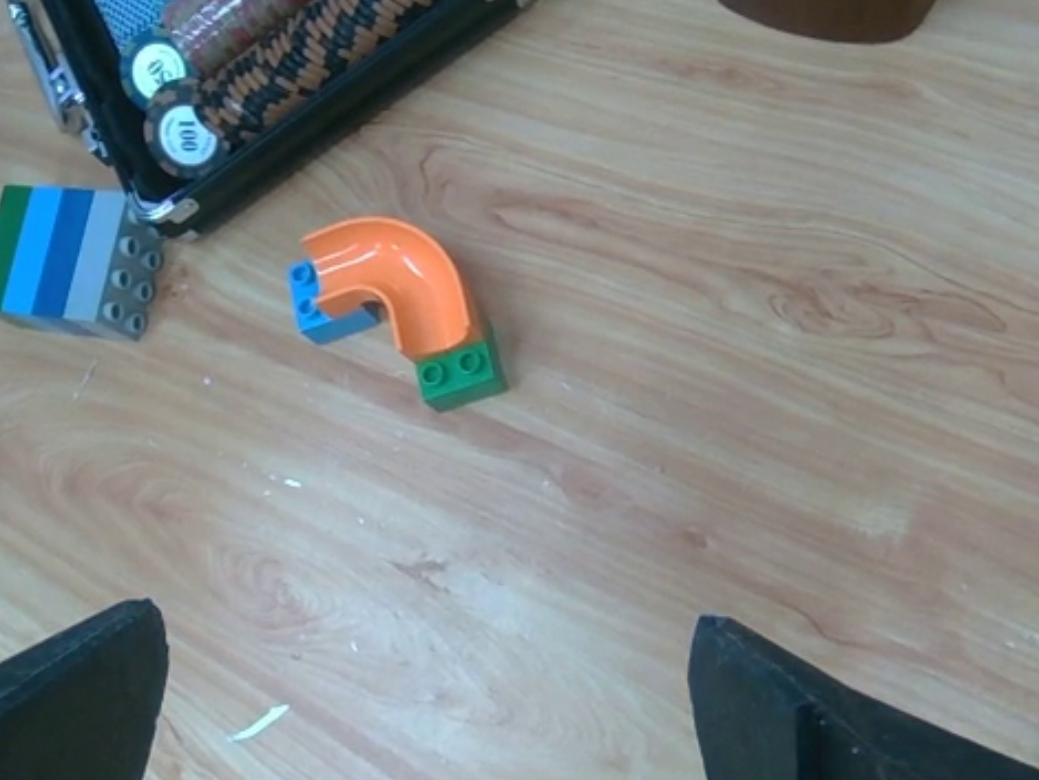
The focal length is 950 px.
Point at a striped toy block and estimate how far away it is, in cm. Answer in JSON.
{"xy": [69, 264], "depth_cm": 44.4}
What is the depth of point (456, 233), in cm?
41.7
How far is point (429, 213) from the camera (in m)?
0.423
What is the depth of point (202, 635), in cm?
42.7
